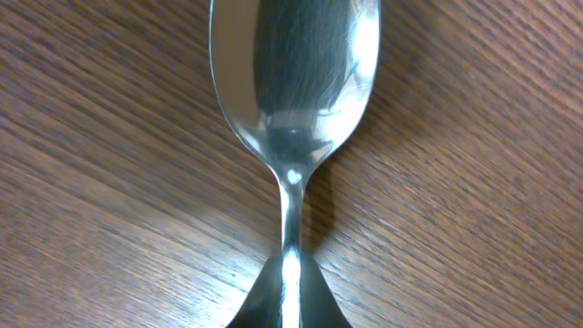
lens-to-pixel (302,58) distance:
7.5 centimeters.
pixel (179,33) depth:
7.9 centimeters.
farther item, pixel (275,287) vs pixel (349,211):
Pixel (349,211).
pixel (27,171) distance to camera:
8.7 centimeters.
